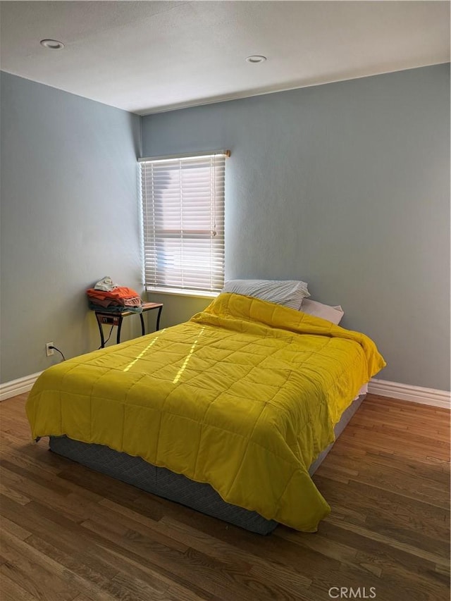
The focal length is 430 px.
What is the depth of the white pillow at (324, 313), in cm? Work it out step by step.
Edges: (302, 302), (342, 317)
Physical size ≈ 35.7 cm
Size in the image = √((342 − 302)² + (317 − 302)²) = 43 px
Distance = focal length × physical size / size in the image = 430 × 35.7 / 43 = 357.0 cm
